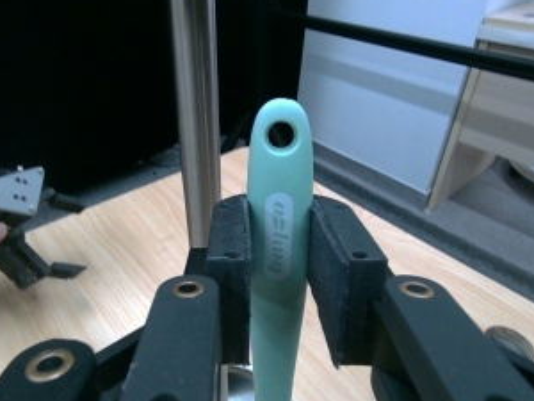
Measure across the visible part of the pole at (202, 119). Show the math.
Actual size ≈ 1.7 cm
Opposite edges: (179, 121), (218, 119)
Size in pixels = √((218 - 179)² + (121 - 119)²) = 39 px
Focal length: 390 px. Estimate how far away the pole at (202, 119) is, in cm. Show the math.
Distance from the camera = focal length · actual size / size in pixels = 390 · 1.7 / 39 = 17.0 cm
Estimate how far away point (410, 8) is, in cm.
136.0
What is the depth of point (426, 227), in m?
1.550
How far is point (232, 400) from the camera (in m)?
0.376
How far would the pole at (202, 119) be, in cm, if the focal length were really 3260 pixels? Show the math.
Distance from the camera = focal length · actual size / size in pixels = 3260 · 1.7 / 39 = 142.1 cm
